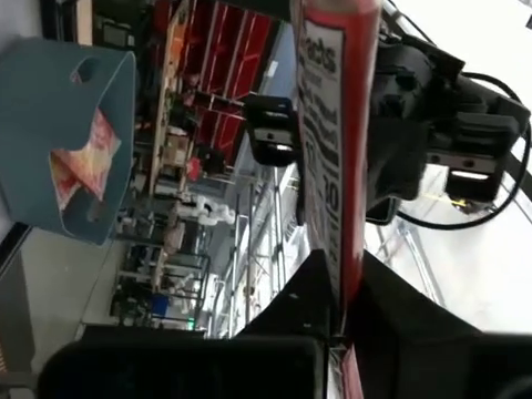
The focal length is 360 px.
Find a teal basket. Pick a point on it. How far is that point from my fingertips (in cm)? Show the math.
Where the fingertips would meet: at (331, 262), depth ≈ 10.9 cm
Teal basket: at (34, 106), depth ≈ 36.6 cm
Forward = object depth − fingertip depth = 36.6 − 10.9 = 25.7 cm
Right of the fingertips ≈ -28.1 cm
Down from the fingertips ≈ -11.6 cm
Total distance = √(forward² + right² + down²) = √(25.7² + (-28.1)² + (-11.6)²) = 39.8 cm
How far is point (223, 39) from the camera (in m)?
3.63
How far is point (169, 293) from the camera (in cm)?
528.3
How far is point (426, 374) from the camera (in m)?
0.05
